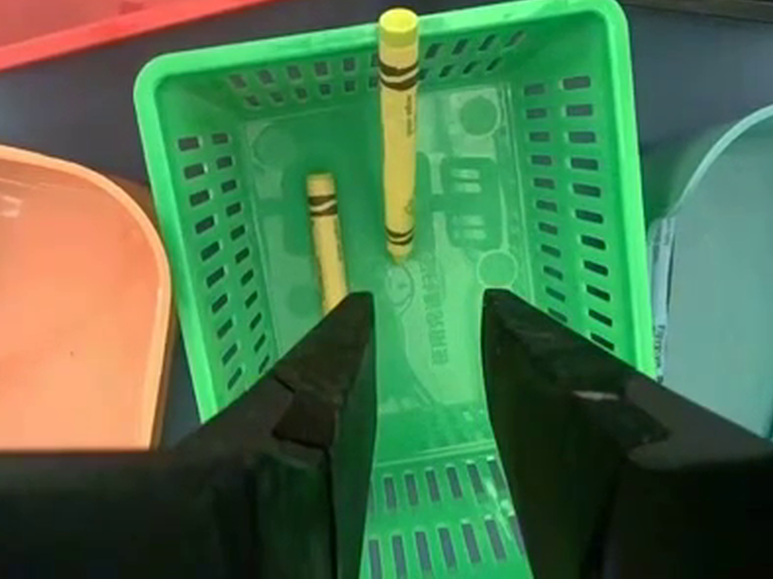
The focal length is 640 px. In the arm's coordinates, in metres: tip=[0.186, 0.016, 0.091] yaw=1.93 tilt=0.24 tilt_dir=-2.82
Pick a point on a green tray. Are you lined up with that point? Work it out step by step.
Green tray: pixel (197, 167)
Going straight down, the gripper lands at: (398, 249)
Gap right in the picture ≈ -0.053 m
Gap up in the picture ≈ 0.026 m
Picture right, in the arm's axes = (cos(yaw), sin(yaw)) = (cos(1.93), sin(1.93)) = (-0.352, 0.936)
Picture up, in the arm's axes = (-sin(yaw), cos(yaw)) = (-0.936, -0.352)
Move = gap right * picture right + gap up * picture up = -0.053 * (-0.352, 0.936) + 0.026 * (-0.936, -0.352) = (-0.006, -0.059) m
Goal = tip + move = (0.186, 0.016) + (-0.006, -0.059) = (0.180, -0.043) m
Length of the move = sqrt((-0.006)^2 + (-0.059)^2) = 0.059 m
Lined up (within 0.02 m)? 0.059 >= 0.02, so no
